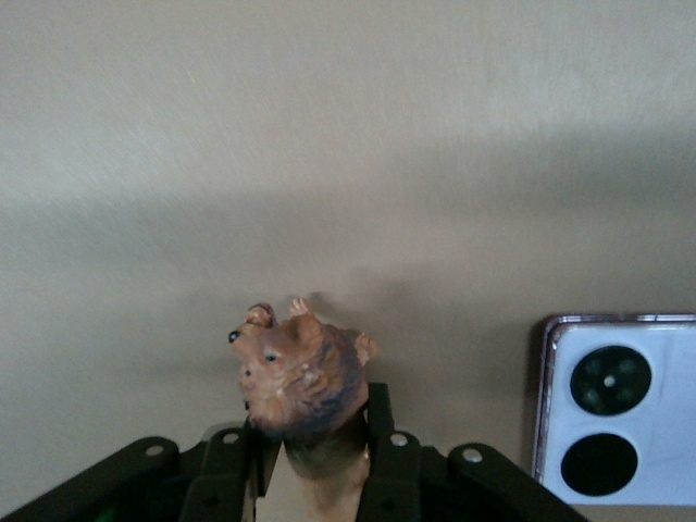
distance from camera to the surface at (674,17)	150 millimeters
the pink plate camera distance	no pink plate visible
